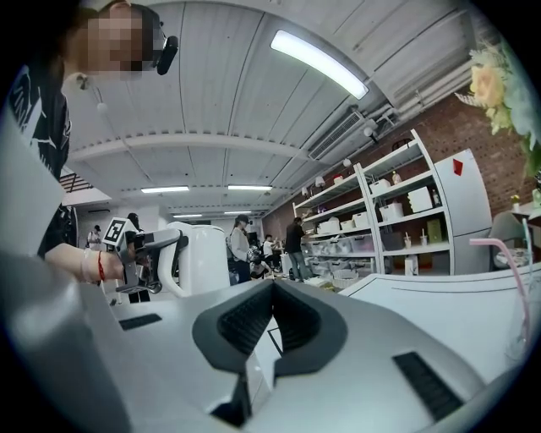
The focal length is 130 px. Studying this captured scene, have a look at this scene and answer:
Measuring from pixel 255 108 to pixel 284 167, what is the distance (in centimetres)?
174.7

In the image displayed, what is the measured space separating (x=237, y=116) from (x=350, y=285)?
9.204 ft

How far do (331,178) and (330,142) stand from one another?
1038mm

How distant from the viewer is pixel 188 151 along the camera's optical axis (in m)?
2.044

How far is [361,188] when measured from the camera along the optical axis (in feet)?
5.478

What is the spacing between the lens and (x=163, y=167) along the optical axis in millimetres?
2220

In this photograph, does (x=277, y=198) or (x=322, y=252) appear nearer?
(x=322, y=252)

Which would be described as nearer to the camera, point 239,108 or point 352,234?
point 239,108

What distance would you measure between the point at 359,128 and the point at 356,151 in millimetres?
636

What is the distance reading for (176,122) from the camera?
54.22 inches

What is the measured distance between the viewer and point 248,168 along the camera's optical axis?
306.0cm

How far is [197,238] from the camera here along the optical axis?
27.2 cm

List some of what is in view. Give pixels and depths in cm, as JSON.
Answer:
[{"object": "kettle", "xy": [204, 258], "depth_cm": 26.0}]

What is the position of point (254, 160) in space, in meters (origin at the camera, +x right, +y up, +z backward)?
(-0.424, 1.287, -2.746)

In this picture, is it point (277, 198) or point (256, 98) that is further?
point (277, 198)

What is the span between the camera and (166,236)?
0.210 meters

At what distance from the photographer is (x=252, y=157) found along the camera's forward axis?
2.657 meters

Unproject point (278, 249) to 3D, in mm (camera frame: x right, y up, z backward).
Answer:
(198, -1088, -4219)
